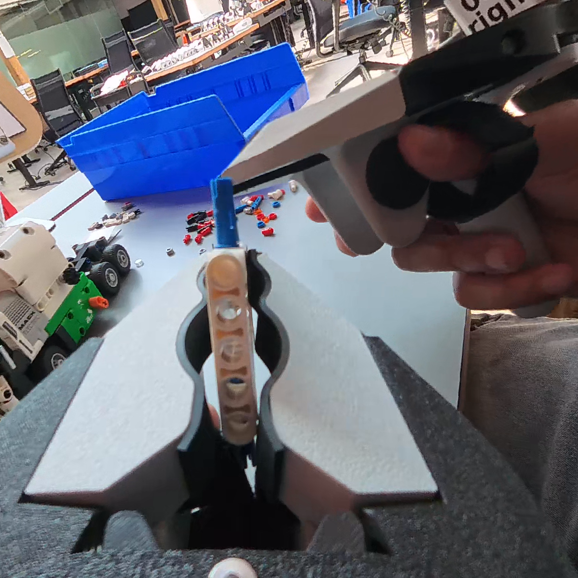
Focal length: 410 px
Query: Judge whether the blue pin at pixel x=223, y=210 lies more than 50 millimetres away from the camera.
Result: Yes
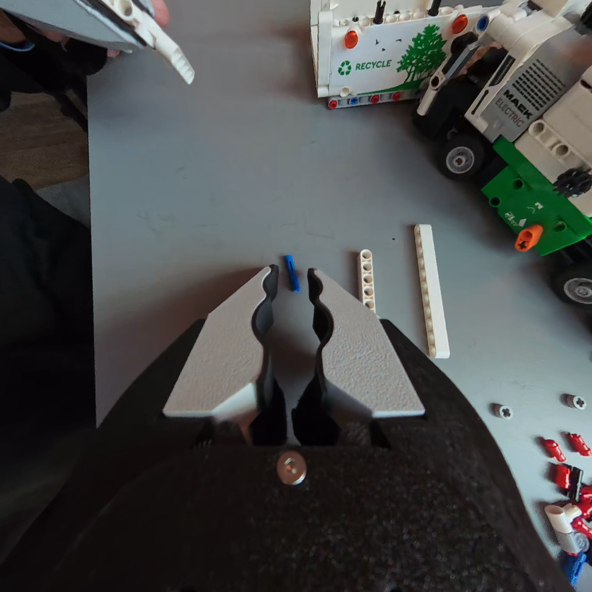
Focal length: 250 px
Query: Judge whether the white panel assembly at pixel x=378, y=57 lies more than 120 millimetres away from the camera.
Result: Yes
